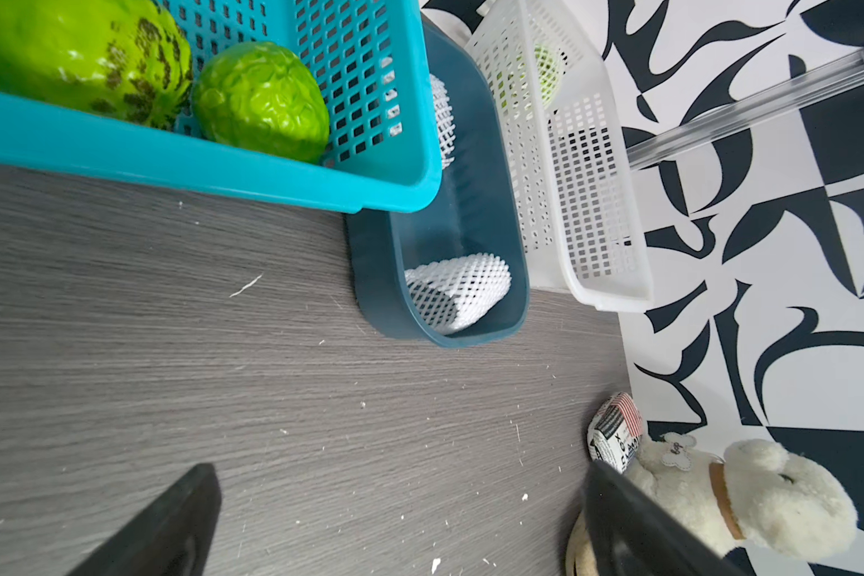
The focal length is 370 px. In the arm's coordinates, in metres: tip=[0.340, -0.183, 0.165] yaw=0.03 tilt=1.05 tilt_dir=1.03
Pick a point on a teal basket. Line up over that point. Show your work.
Teal basket: pixel (334, 5)
Spot straight below the gripper: (204, 452)
Gap right in the image ~ 0.021 m
Gap up in the image ~ 0.263 m
Image right, in the arm's axes = (cos(yaw), sin(yaw)) = (cos(0.03), sin(0.03)) = (1.000, 0.030)
Image up, in the arm's axes = (-sin(yaw), cos(yaw)) = (-0.030, 1.000)
Move = gap right * image right + gap up * image up = 0.021 * (1.000, 0.030) + 0.263 * (-0.030, 1.000) = (0.013, 0.264) m
New position = tip + move = (0.340, -0.183) + (0.013, 0.264) = (0.353, 0.081) m
Length of the move = sqrt(0.013**2 + 0.264**2) = 0.264 m
Lined up before the move (within 0.02 m)? 0.264 >= 0.02, so no
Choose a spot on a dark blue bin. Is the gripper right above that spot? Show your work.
Dark blue bin: pixel (467, 222)
Spot straight below the gripper: (204, 452)
Gap right in the image ~ 0.211 m
Gap up in the image ~ 0.189 m
Image right, in the arm's axes = (cos(yaw), sin(yaw)) = (cos(0.03), sin(0.03)) = (1.000, 0.030)
Image up, in the arm's axes = (-sin(yaw), cos(yaw)) = (-0.030, 1.000)
Move = gap right * image right + gap up * image up = 0.211 * (1.000, 0.030) + 0.189 * (-0.030, 1.000) = (0.205, 0.195) m
New position = tip + move = (0.340, -0.183) + (0.205, 0.195) = (0.545, 0.012) m
Length of the move = sqrt(0.205**2 + 0.195**2) = 0.283 m
Lined up (within 0.02 m)? 0.283 >= 0.02, so no
